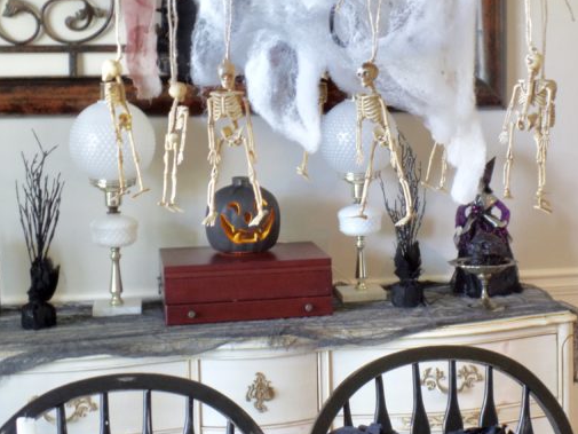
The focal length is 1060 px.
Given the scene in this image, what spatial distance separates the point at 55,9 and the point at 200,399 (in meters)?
1.20

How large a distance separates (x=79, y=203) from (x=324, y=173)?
0.59 meters

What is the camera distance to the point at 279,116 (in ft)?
7.24

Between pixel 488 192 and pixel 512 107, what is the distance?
44.8 inches

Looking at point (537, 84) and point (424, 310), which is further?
point (424, 310)

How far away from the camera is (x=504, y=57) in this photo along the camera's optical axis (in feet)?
8.61

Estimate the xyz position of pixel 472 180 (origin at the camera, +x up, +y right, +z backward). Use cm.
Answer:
(8, 38, -218)

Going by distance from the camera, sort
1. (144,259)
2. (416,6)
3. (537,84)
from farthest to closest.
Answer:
(144,259) > (416,6) > (537,84)

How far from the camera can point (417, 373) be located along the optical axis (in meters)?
1.76

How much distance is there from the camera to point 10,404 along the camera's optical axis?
2.20 m

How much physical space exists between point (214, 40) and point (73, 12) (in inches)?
17.6

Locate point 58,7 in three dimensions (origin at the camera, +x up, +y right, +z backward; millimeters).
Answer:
(488, -532, -2512)

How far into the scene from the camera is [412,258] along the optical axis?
7.90 ft

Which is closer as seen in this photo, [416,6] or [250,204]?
[416,6]

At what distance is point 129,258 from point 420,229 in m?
0.72

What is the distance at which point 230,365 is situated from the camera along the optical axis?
223 cm

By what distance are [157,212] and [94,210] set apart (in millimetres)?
147

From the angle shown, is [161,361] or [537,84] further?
[161,361]

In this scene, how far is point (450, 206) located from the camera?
2.68 m

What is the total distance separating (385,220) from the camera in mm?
2617

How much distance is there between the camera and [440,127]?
2078mm

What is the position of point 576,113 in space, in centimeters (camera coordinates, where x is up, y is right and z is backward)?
(27, 75, -270)

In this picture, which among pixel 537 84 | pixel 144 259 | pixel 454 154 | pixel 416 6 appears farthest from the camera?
pixel 144 259
